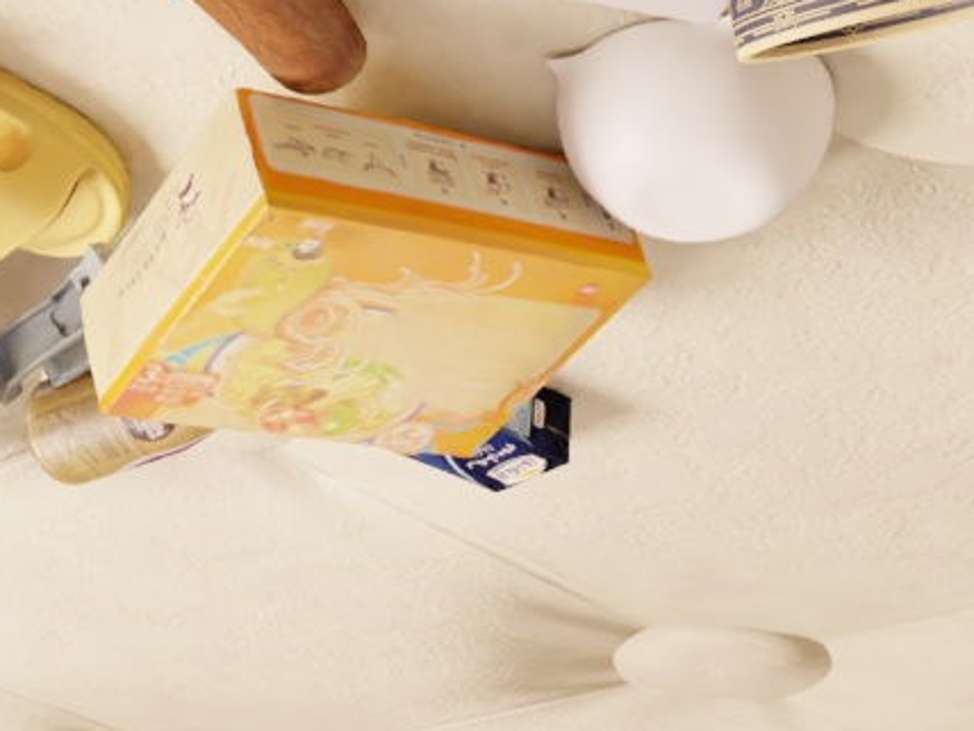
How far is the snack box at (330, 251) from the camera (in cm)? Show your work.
Edge pixels: (114, 244), (618, 312)
True span ≈ 21.6 cm
Span in pixels = √((618 − 114)² + (312 − 244)²) = 509 px
Focal length ≈ 2090 px
Distance = focal length × true span / span in pixels = 2090 × 21.6 / 509 = 88.7 cm
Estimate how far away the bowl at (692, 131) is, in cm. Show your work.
Edge pixels: (558, 127), (834, 127)
True span ≈ 11.2 cm
Span in pixels = 834 − 558 = 276 px
Distance = focal length × true span / span in pixels = 2090 × 11.2 / 276 = 84.8 cm
